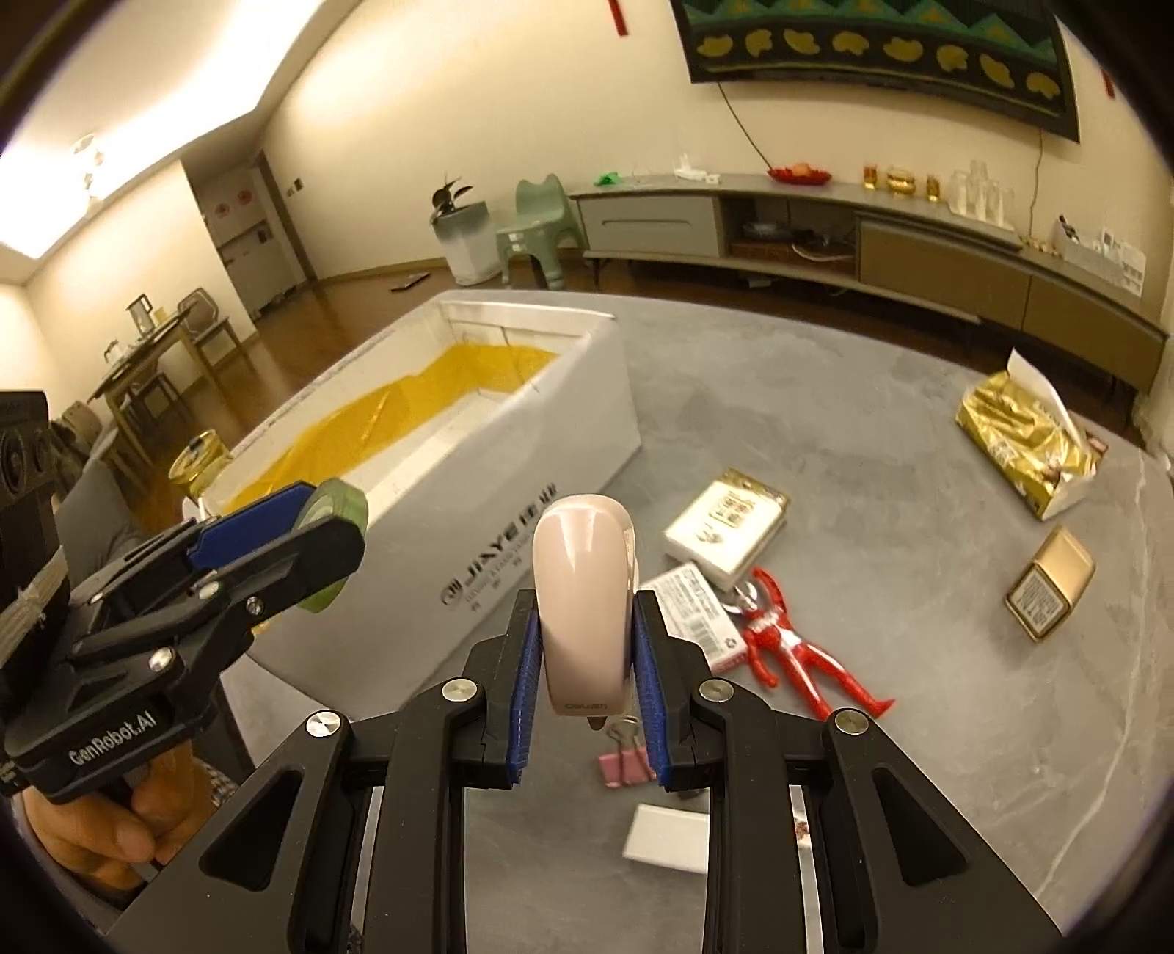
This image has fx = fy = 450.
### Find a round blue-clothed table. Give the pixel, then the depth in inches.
not visible

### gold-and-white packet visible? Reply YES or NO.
YES

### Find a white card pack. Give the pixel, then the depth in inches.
[698, 610], 9.7 in

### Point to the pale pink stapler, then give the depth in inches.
[584, 610], 4.1 in

